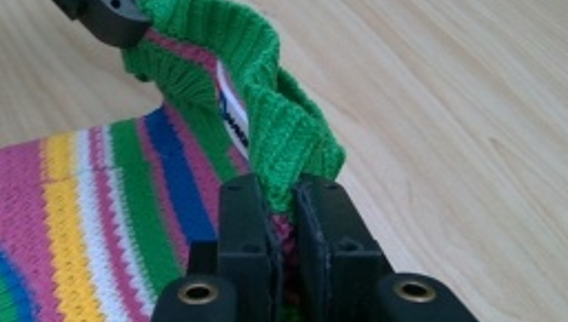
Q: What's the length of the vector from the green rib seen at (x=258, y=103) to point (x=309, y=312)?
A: 5.5 cm
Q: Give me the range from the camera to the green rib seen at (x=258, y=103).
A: 12.0 cm
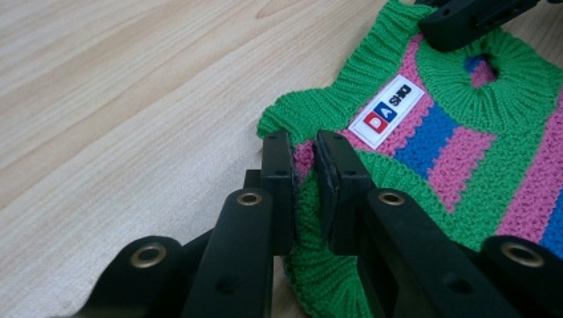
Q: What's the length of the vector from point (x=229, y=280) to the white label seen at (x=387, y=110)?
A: 9.2 cm
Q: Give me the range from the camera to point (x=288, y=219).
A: 7.9 cm
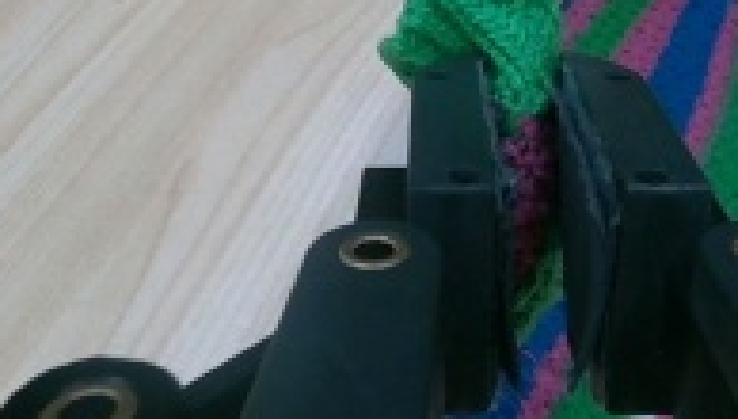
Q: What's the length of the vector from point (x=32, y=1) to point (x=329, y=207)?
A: 13.7 cm
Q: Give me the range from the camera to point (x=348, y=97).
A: 22.6 cm
